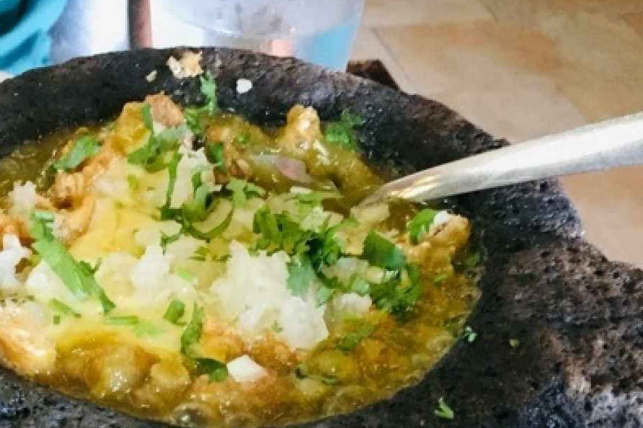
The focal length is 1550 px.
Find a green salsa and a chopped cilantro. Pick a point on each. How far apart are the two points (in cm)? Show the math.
Green salsa: at (203, 267), depth ≈ 43.7 cm
Chopped cilantro: at (67, 265), depth ≈ 42.0 cm
Difference in the image plane ≈ 3.7 cm
Depth difference = 43.7 - 42.0 = 1.7 cm
Distance = √(difference in the image plane² + depth difference²) = √(3.7² + 1.7²) = 4.1 cm
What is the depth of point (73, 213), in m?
0.449
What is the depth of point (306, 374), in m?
0.412
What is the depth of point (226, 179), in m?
0.477
